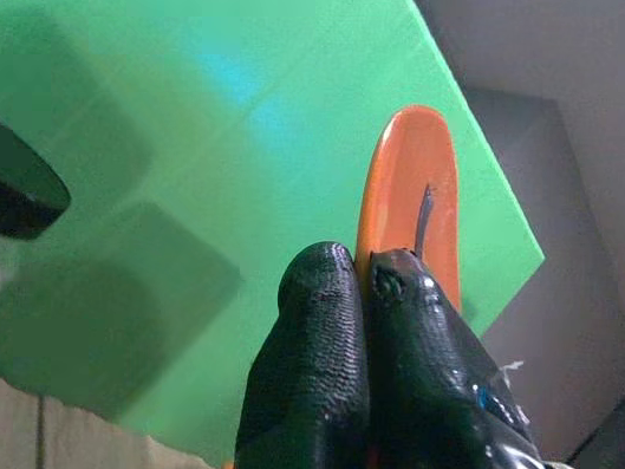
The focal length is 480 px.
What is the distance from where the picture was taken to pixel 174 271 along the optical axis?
1.371 feet

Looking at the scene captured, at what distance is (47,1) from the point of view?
0.303m

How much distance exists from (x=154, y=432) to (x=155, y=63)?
1.137 ft

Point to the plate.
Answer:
(410, 171)

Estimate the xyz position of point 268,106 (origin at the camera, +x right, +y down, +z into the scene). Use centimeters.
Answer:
(-3.6, -10.7, 40.2)

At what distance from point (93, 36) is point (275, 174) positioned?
0.578ft

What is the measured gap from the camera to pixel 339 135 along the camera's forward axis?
0.445 metres

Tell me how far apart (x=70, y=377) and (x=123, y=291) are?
0.087 meters

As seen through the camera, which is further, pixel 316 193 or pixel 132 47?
pixel 316 193

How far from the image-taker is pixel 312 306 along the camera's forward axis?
0.068 m

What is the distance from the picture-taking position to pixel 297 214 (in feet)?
1.496

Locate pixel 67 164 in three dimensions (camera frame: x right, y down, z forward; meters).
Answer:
(-0.175, -0.050, 0.345)

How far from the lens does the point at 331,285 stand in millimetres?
72

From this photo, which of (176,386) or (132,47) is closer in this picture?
(132,47)

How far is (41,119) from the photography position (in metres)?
0.327

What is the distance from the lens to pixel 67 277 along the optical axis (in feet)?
1.226

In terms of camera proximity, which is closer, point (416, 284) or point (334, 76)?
point (416, 284)

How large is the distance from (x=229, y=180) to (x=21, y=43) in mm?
173
